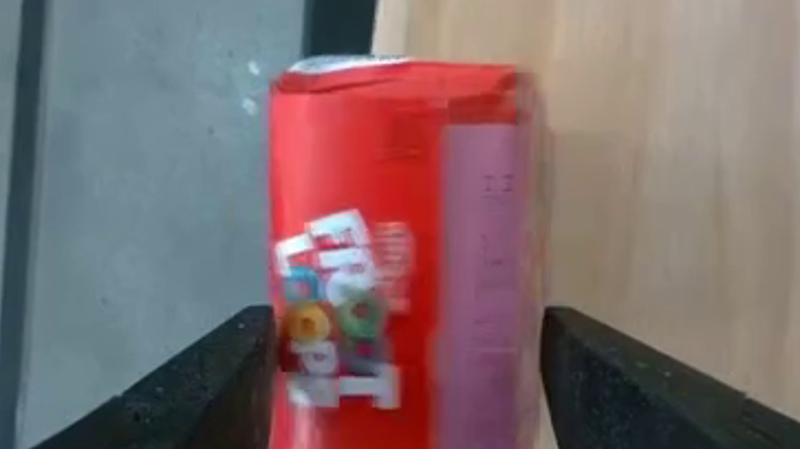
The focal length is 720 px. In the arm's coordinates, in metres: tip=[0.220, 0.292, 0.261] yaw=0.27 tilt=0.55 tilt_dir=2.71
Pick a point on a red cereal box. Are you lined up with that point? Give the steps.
Red cereal box: at (406, 278)
Where the gripper would land: (411, 336)
Offset right in the picture ≈ 0.004 m
Offset up in the picture ≈ 0.011 m
Picture right, in the arm's axes = (cos(yaw), sin(yaw)) = (cos(0.27), sin(0.27)) = (0.964, 0.267)
Picture up, in the arm's axes = (-sin(yaw), cos(yaw)) = (-0.267, 0.964)
Move = offset right · picture right + offset up · picture up = 0.004 · (0.964, 0.267) + 0.011 · (-0.267, 0.964) = (0.001, 0.012) m
New position = tip + move = (0.220, 0.292) + (0.001, 0.012) = (0.221, 0.304) m
Distance to move = √(0.001² + 0.012²) = 0.012 m
Lined up (within 0.02 m)? 0.012 < 0.02, so yes
